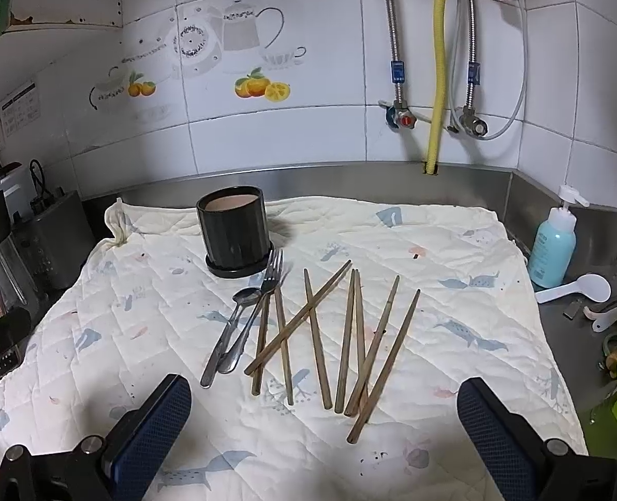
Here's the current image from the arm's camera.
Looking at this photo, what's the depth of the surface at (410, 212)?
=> 22 inches
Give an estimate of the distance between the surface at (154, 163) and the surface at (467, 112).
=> 24 inches
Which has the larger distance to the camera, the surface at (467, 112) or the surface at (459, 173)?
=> the surface at (459, 173)
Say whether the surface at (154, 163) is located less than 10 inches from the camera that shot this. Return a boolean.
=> false
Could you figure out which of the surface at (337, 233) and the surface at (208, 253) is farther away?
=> the surface at (337, 233)
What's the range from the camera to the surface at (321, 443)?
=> 9 inches
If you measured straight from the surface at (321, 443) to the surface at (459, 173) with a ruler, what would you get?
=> 21 inches
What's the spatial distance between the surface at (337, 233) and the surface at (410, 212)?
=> 6 inches
